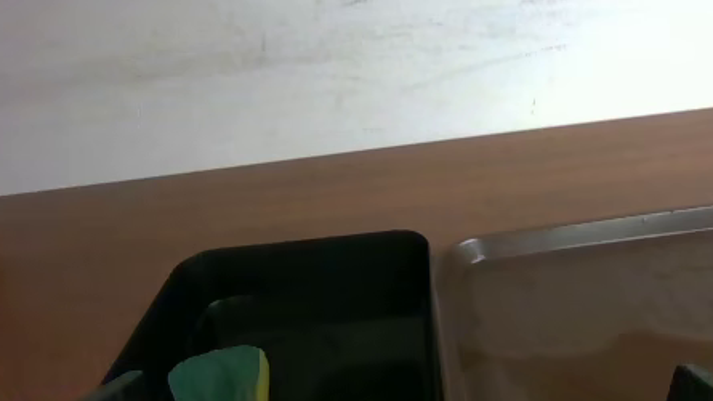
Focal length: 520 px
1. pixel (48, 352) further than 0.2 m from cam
Yes.
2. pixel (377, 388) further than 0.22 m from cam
Yes.
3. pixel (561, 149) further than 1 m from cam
No.
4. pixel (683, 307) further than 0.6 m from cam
No.
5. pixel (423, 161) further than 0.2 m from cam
Yes.
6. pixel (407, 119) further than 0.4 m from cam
Yes.
